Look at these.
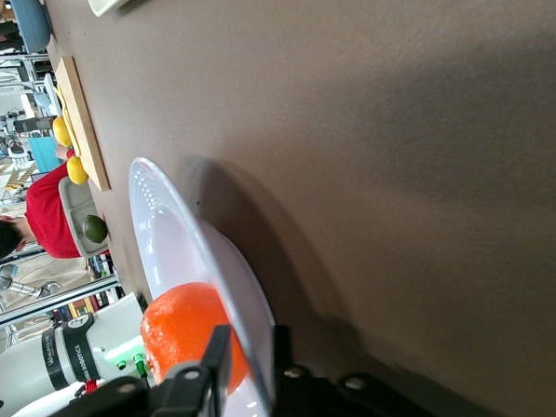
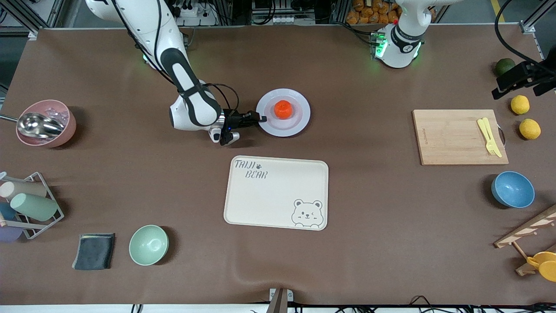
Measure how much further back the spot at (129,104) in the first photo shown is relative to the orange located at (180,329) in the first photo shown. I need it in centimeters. 17.2 cm
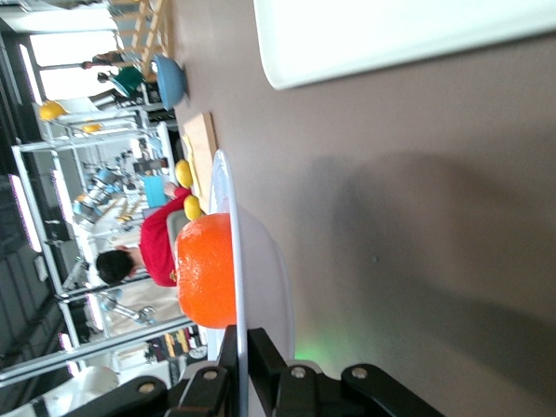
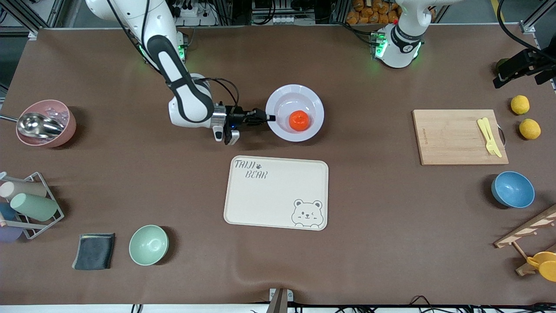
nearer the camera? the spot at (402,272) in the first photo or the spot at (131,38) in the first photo the spot at (402,272) in the first photo
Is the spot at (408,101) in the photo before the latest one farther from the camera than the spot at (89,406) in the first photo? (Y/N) Y
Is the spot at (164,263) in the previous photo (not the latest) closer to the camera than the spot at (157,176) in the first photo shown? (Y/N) N
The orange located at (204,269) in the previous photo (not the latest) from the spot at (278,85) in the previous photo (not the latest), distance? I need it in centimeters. 18.7 cm
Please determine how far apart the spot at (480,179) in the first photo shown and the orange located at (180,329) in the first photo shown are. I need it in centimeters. 14.9 cm
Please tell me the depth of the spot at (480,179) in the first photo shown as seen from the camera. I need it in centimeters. 7.9 cm
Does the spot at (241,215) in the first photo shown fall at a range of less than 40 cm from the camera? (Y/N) Y
